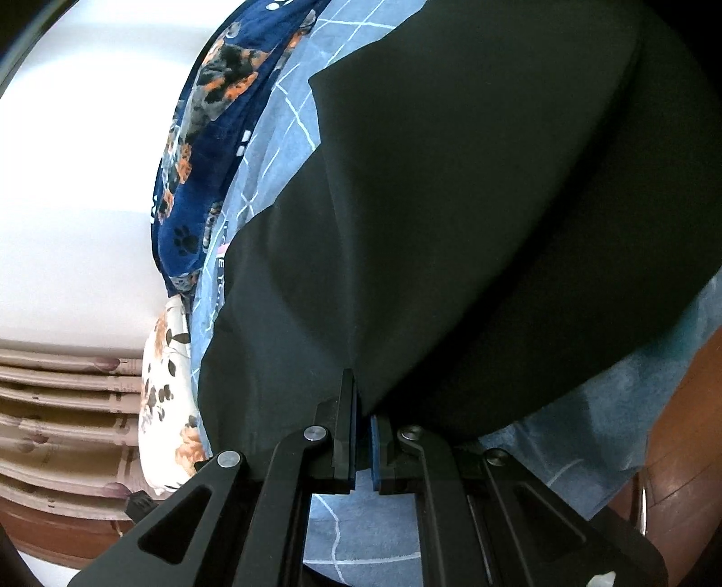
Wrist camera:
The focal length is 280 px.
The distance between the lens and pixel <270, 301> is 20.7 cm.
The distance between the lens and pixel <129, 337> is 87.9 cm.
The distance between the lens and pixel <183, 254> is 50.9 cm.
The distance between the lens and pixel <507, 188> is 8.9 cm.
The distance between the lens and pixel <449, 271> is 10.5 cm.
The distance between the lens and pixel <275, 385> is 19.4 cm.
